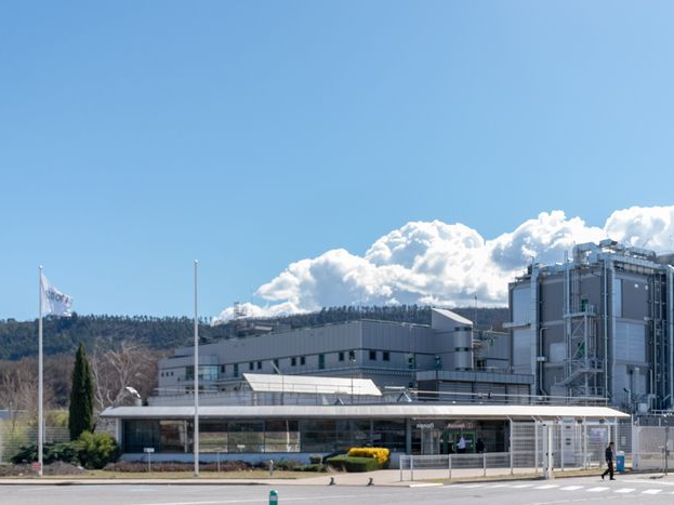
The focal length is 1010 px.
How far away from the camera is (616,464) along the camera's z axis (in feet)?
166

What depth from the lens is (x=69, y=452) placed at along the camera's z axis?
54.1m

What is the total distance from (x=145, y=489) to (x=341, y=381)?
94.8 ft

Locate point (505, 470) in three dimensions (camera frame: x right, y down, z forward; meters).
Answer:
(8.35, 10.82, 49.84)

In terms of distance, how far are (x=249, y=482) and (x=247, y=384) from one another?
20.5 metres

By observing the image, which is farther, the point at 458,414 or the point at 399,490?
the point at 458,414

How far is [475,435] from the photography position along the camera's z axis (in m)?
57.1

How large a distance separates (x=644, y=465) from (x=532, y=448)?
18.1 feet

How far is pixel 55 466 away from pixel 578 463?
27151 millimetres

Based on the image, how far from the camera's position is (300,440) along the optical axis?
183ft

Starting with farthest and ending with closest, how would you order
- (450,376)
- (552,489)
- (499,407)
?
(450,376) > (499,407) > (552,489)

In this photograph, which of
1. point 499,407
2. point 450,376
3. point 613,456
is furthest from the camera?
point 450,376

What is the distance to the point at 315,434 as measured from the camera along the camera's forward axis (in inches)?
2194

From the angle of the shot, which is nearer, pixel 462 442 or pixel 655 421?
pixel 462 442

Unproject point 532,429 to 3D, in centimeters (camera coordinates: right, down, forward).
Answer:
(1006, 912, 5174)

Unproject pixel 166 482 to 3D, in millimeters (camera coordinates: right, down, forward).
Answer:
(-7451, 10047, 43910)

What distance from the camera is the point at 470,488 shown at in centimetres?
3900

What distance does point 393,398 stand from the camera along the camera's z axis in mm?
61841

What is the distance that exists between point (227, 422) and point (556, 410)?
19.8 metres

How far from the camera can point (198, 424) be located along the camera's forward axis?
5553cm

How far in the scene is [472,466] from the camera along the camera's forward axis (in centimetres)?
5028

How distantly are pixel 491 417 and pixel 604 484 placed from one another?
16525 millimetres

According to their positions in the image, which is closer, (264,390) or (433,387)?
(264,390)
